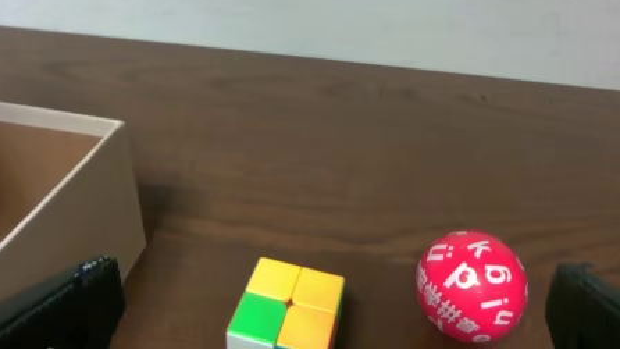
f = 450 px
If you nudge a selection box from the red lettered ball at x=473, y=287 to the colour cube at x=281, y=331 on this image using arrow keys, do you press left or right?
left
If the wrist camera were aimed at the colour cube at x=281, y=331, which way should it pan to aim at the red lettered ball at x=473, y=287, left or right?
right
